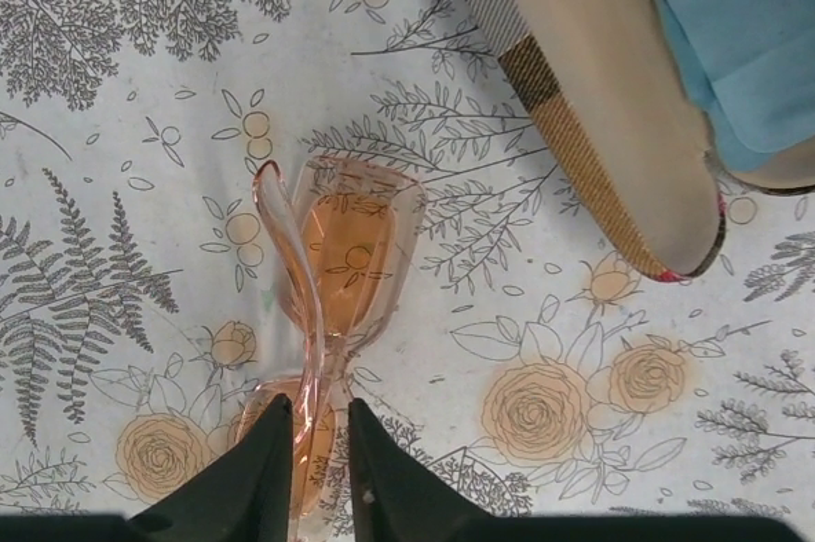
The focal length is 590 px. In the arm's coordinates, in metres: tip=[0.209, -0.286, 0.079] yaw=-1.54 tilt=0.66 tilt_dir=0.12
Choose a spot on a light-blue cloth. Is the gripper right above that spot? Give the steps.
Light-blue cloth: at (792, 65)
Going straight down, the gripper lands at: (339, 345)
Offset right in the image ≈ 0.136 m
Offset up in the image ≈ 0.092 m
Image right, in the arm's axes = (cos(yaw), sin(yaw)) = (cos(-1.54), sin(-1.54)) = (0.031, -1.000)
Image up, in the arm's axes = (-sin(yaw), cos(yaw)) = (1.000, 0.031)
Move = offset right · image right + offset up · image up = 0.136 · (0.031, -1.000) + 0.092 · (1.000, 0.031) = (0.096, -0.133) m
New position = tip + move = (0.209, -0.286) + (0.096, -0.133) = (0.305, -0.419) m
Length of the move = √(0.096² + (-0.133)²) = 0.164 m
Lined up (within 0.02 m)? 0.164 ≥ 0.02, so no
